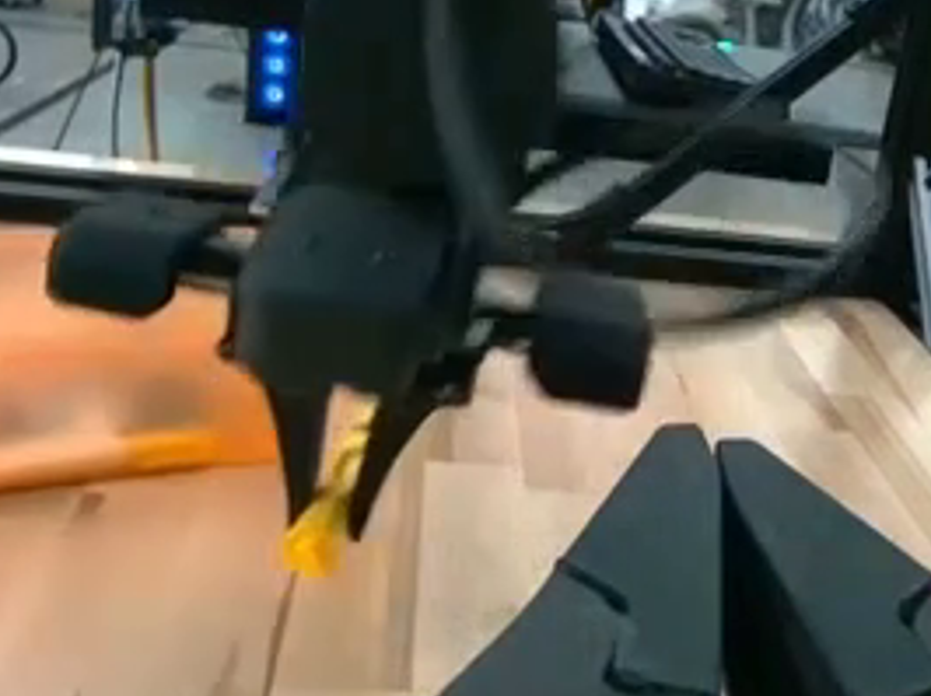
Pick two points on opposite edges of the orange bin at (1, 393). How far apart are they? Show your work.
True size ≈ 9.9 cm
Opposite edges: (27, 231), (55, 485)
Size in pixels = sqrt((55 - 27)^2 + (485 - 231)^2) = 256 px
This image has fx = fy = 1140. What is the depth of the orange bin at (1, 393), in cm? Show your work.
Distance = focal length * true size / size in pixels = 1140 * 9.9 / 256 = 44.1 cm
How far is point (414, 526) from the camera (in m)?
0.440
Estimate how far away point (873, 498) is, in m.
0.519
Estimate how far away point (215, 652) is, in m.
0.353
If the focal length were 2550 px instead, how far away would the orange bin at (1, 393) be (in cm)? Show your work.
Distance = focal length * true size / size in pixels = 2550 * 9.9 / 256 = 98.6 cm
